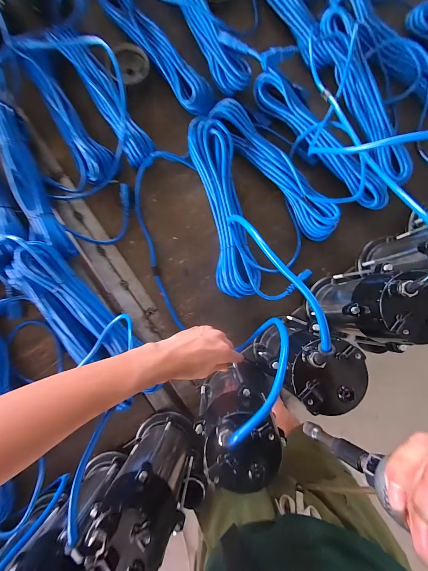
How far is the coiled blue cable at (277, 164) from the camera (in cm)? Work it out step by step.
Opposite edges: (213, 108), (332, 233)
Physical span ≈ 34.7 cm
Span in pixels = √((332 − 213)² + (233 − 108)²) = 173 px
Focal length ≈ 260 px
Distance = focal length × physical span ÷ span in pixels = 260 × 34.7 ÷ 173 = 52.2 cm
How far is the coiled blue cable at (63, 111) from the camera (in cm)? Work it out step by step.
Opposite edges: (37, 52), (102, 182)
Physical span ≈ 30.3 cm
Span in pixels = √((102 − 37)² + (182 − 52)²) = 145 px
Distance = focal length × physical span ÷ span in pixels = 260 × 30.3 ÷ 145 = 54.3 cm
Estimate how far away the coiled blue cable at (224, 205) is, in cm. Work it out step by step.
Opposite edges: (204, 117), (242, 297)
Physical span ≈ 36.9 cm
Span in pixels = √((242 − 204)² + (297 − 117)²) = 184 px
Distance = focal length × physical span ÷ span in pixels = 260 × 36.9 ÷ 184 = 52.1 cm
